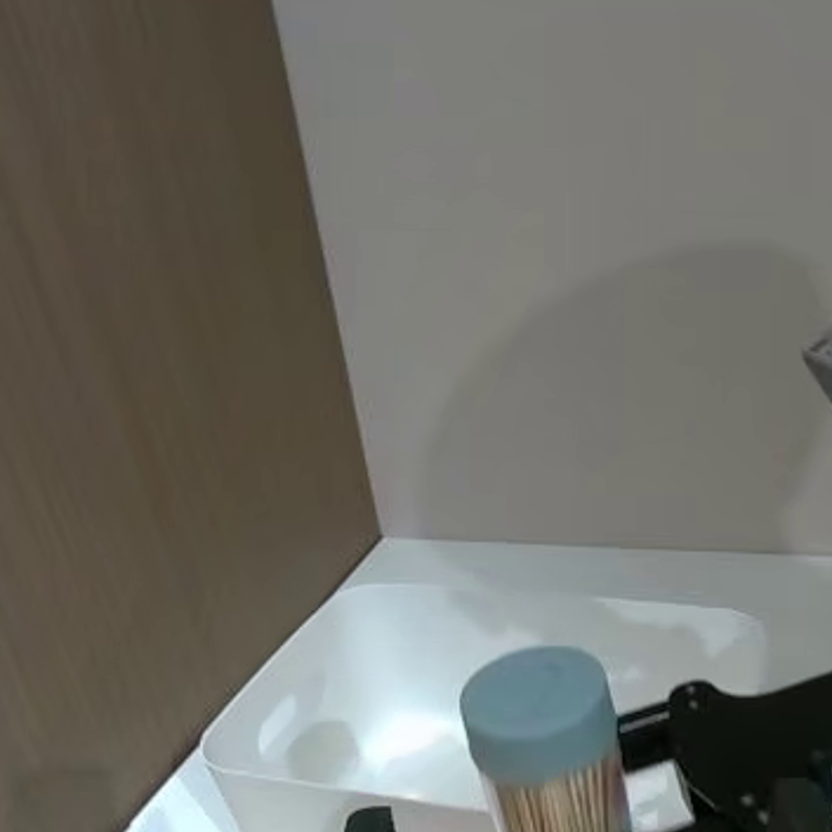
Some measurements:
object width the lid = 5 cm
